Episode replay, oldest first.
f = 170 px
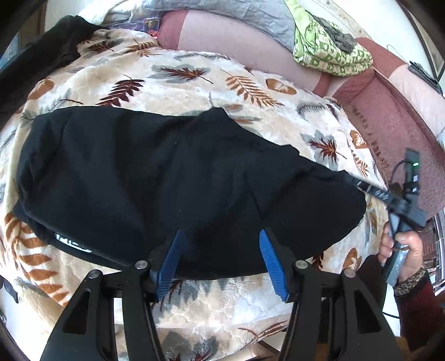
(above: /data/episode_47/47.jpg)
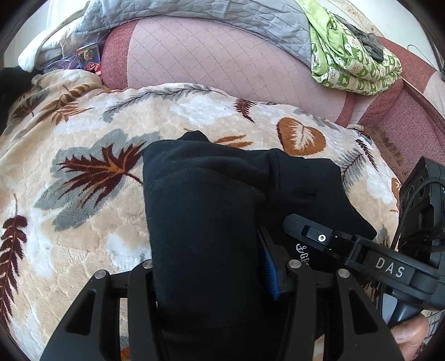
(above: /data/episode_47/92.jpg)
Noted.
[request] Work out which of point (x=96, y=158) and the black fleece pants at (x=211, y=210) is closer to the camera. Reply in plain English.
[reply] Depth-wise, of point (x=96, y=158) and the black fleece pants at (x=211, y=210), the nearer is the black fleece pants at (x=211, y=210).
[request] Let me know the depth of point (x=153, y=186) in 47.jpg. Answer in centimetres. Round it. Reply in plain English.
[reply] The camera sees point (x=153, y=186) in 47.jpg at a depth of 16 cm.
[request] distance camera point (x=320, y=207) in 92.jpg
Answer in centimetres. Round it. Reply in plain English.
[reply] The distance between the camera and point (x=320, y=207) in 92.jpg comes out to 13 cm.
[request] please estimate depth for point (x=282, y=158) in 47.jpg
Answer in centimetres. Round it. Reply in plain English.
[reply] From the look of it, point (x=282, y=158) in 47.jpg is 22 cm from the camera.
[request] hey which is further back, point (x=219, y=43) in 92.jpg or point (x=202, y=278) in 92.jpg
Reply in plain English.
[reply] Between point (x=202, y=278) in 92.jpg and point (x=219, y=43) in 92.jpg, the one that lies farther from the camera is point (x=219, y=43) in 92.jpg.
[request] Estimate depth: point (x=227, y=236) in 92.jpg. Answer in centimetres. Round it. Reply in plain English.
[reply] The distance from the camera to point (x=227, y=236) in 92.jpg is 8 cm.
